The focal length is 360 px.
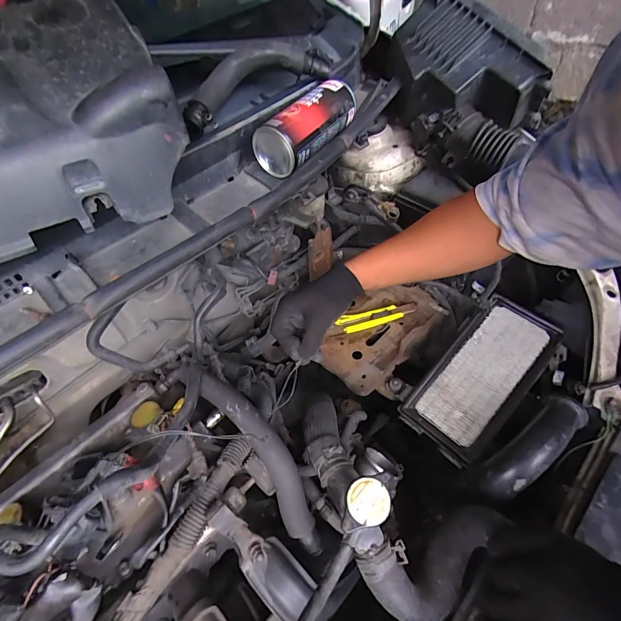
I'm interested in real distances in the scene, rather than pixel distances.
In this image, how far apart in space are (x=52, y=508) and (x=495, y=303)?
2.093 ft

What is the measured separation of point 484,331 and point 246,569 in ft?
1.57

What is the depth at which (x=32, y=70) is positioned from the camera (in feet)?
1.05

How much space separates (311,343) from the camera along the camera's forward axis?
47.5 cm

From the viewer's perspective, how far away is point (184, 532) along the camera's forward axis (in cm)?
37.5

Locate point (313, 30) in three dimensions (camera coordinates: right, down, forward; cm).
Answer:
(0.6, -51.1, 66.2)

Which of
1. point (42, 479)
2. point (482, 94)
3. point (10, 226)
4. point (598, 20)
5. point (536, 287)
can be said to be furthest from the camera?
point (598, 20)

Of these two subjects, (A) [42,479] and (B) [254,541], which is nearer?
(B) [254,541]

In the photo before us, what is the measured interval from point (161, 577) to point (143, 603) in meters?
0.03

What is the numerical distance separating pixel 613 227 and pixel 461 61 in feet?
1.27

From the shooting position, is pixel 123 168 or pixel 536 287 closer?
pixel 123 168

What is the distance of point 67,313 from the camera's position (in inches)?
12.47

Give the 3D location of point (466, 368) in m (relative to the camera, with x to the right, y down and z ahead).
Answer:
(0.250, 0.094, 0.583)

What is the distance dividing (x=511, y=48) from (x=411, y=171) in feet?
0.71

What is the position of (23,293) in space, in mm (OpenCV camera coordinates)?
(-287, -17, 363)

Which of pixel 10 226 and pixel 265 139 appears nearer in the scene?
pixel 10 226

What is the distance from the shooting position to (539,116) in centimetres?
57.2

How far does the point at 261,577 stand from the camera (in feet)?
1.25

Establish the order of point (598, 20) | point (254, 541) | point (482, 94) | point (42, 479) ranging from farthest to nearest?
1. point (598, 20)
2. point (482, 94)
3. point (42, 479)
4. point (254, 541)

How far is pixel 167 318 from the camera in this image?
2.420ft

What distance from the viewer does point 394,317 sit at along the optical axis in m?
0.68

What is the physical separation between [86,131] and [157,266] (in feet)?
0.41

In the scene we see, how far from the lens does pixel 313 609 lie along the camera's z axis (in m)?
0.30
